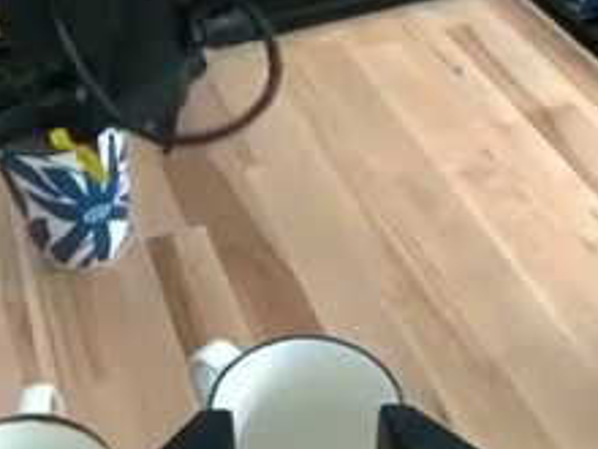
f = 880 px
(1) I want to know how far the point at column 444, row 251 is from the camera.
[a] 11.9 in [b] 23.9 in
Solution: b
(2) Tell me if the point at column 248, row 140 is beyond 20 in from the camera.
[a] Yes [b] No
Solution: a
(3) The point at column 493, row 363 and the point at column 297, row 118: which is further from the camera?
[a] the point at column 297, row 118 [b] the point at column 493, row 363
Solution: a
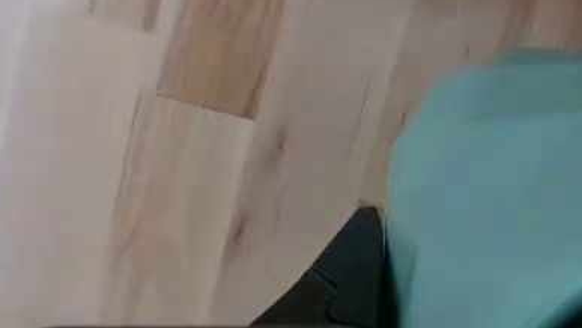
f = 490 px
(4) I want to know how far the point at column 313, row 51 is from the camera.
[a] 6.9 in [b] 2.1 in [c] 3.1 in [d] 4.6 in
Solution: a
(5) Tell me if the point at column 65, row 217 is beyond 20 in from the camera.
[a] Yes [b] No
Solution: b
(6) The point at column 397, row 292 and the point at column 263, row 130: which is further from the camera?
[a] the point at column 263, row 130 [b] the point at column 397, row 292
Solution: a
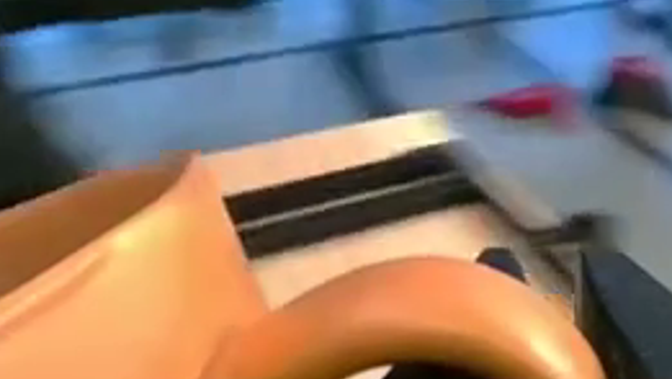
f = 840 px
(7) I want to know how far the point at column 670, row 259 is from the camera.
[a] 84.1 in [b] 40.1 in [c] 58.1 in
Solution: a
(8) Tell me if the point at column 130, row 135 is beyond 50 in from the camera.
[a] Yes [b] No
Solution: a
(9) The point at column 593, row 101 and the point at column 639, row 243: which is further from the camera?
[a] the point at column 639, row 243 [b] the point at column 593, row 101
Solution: b
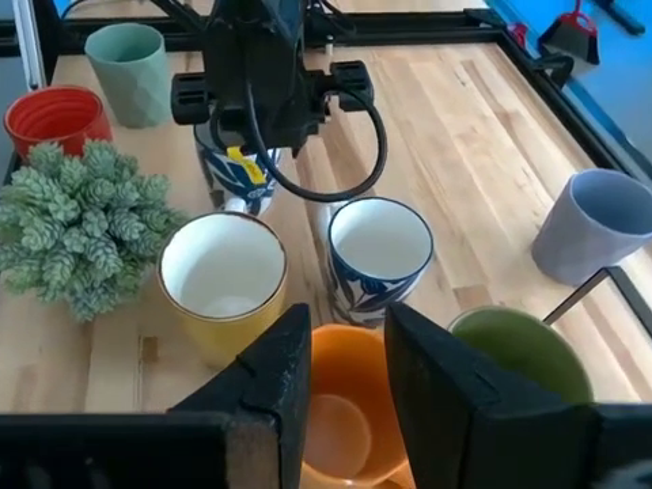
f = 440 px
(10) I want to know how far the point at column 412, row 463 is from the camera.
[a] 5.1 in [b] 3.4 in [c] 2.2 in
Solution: b
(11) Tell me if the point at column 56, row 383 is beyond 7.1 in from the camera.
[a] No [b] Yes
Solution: b
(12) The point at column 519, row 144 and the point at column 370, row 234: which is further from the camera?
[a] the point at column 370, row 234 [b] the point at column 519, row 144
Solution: b
